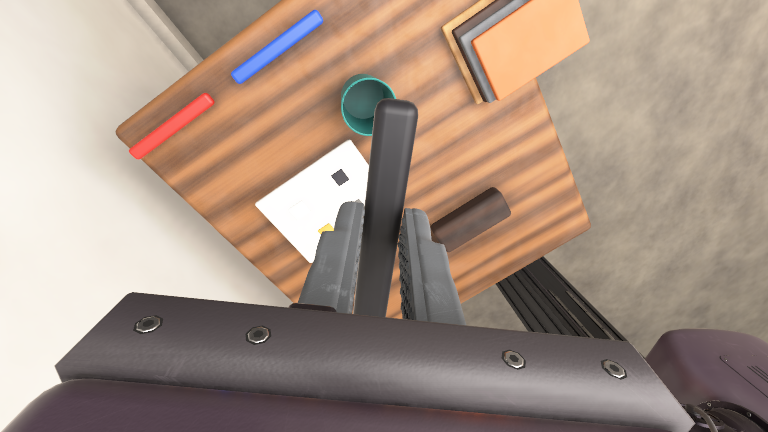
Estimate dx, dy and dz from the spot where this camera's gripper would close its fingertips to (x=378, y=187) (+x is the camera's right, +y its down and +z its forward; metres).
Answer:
(-0.001, -0.016, -0.010)

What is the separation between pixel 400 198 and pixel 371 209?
0.046ft

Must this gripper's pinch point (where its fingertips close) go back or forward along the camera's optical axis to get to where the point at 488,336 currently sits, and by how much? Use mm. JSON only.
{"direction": "back", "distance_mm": 89}

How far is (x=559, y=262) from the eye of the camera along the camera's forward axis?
70.87 inches

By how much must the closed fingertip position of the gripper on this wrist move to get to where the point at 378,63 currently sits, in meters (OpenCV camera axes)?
(-0.007, -0.214, 0.323)

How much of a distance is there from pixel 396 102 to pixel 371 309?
10.5 centimetres

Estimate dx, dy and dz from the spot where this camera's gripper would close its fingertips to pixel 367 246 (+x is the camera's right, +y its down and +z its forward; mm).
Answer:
(-7, 11, 4)

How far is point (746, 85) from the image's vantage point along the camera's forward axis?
1505mm

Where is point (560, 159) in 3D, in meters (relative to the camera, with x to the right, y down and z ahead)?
(0.298, -0.095, 0.595)

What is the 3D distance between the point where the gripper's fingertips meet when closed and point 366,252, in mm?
17

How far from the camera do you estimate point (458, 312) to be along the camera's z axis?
0.10 metres

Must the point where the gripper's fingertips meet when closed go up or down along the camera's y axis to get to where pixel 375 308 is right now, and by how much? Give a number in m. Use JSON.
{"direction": "down", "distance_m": 0.045}

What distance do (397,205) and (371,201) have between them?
1.2 cm

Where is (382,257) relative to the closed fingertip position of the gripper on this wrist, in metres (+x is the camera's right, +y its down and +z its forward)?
(0.000, 0.016, 0.006)

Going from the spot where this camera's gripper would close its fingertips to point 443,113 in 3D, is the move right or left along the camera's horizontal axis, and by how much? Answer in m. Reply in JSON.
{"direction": "right", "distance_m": 0.091}

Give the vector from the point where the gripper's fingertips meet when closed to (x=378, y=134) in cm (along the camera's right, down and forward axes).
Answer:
(-0.1, -3.7, -2.0)

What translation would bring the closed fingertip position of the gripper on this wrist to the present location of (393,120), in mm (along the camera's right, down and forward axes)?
(5, -42, -23)

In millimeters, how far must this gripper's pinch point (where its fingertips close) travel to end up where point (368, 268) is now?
25

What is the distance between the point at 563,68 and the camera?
4.461ft

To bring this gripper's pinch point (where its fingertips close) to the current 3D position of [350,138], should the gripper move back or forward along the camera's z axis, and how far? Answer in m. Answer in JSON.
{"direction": "forward", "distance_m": 0.364}
